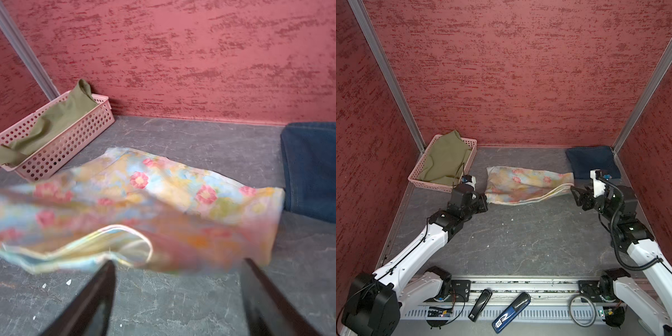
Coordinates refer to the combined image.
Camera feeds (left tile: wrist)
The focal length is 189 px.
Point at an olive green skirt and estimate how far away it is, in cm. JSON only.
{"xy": [56, 124], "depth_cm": 70.4}
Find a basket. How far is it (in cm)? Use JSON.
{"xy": [72, 145], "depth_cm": 57.4}
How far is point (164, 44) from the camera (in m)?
0.490
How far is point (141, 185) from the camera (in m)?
0.438
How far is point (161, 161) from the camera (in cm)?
47.2
